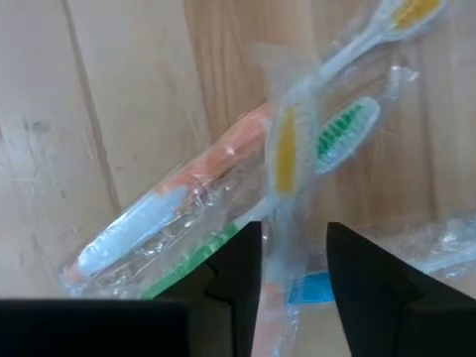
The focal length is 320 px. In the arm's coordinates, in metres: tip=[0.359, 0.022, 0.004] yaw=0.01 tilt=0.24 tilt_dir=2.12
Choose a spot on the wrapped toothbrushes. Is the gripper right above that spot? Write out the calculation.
Wrapped toothbrushes: at (284, 170)
Where the gripper would land: (296, 224)
Gap right in the image ~ -0.005 m
Gap up in the image ~ 0.020 m
Image right, in the arm's axes = (cos(yaw), sin(yaw)) = (cos(0.01), sin(0.01)) = (1.000, 0.010)
Image up, in the arm's axes = (-sin(yaw), cos(yaw)) = (-0.010, 1.000)
Move = gap right * image right + gap up * image up = -0.005 * (1.000, 0.010) + 0.020 * (-0.010, 1.000) = (-0.005, 0.020) m
New position = tip + move = (0.359, 0.022) + (-0.005, 0.020) = (0.354, 0.042) m
Length of the move = sqrt((-0.005)**2 + 0.020**2) = 0.021 m
Lined up (within 0.02 m)? 0.021 >= 0.02, so no
